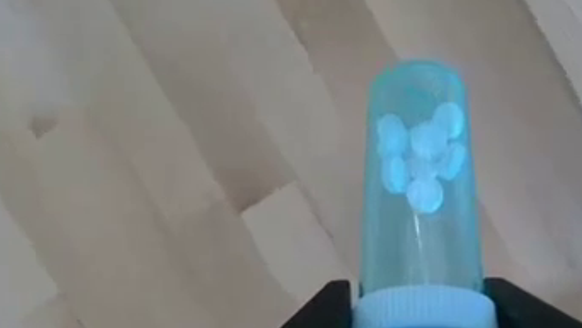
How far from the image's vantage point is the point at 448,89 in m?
0.108

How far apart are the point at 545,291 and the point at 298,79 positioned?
20.3cm

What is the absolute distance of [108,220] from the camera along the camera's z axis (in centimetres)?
38.3

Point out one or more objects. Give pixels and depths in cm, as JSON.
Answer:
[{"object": "pale green bottle", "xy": [417, 208], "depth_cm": 9.4}, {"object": "tabletop", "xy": [75, 135], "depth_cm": 38.6}]

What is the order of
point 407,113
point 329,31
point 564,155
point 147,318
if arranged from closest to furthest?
point 407,113, point 564,155, point 329,31, point 147,318

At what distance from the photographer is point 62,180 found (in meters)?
0.390

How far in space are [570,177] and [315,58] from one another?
17.2 centimetres

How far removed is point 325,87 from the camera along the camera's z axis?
1.137 ft

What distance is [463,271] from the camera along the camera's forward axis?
88 mm

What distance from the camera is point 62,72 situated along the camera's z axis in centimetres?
38.7

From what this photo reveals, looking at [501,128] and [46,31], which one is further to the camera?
[46,31]

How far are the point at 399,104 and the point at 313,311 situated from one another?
4.6 centimetres

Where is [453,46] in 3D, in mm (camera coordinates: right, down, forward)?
(98, -71, 328)

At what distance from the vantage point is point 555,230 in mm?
315

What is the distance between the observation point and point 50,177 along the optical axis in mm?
392

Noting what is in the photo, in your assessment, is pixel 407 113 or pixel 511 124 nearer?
pixel 407 113

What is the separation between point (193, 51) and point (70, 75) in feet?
0.281

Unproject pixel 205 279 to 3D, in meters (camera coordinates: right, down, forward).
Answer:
(-0.056, 0.077, 0.369)
